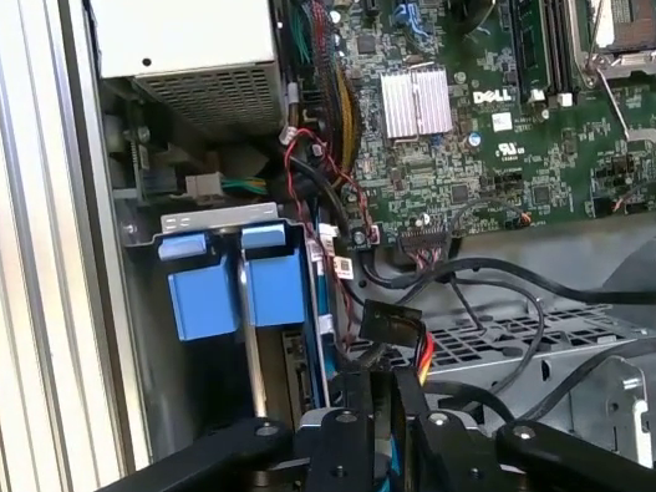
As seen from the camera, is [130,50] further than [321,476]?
Yes

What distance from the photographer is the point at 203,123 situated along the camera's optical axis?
0.264m

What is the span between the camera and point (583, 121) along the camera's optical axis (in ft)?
1.111

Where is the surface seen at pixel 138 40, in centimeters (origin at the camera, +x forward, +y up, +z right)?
(17.5, 7.3, -6.7)

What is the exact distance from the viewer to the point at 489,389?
25.8 centimetres

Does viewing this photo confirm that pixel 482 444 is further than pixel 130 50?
No

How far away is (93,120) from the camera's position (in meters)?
0.173

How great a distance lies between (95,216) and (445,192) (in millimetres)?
227

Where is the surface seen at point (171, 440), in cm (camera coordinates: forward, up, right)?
(21.9, -8.5, -6.9)

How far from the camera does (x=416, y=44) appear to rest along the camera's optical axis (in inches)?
12.85

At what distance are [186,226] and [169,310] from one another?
0.058 m

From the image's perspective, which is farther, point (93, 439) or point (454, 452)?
point (93, 439)

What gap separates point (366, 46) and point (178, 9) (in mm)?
175

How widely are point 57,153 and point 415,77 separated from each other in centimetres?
24.6

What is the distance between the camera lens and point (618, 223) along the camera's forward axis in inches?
13.94

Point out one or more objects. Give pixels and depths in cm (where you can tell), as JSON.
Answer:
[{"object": "grey bay wall", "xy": [188, 400], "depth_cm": 24.4}, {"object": "black wire connector", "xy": [392, 329]}, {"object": "perforated grey cage", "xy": [512, 344], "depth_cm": 28.6}]

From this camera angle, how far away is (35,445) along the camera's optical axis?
340 millimetres

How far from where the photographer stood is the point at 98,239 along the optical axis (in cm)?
17.7
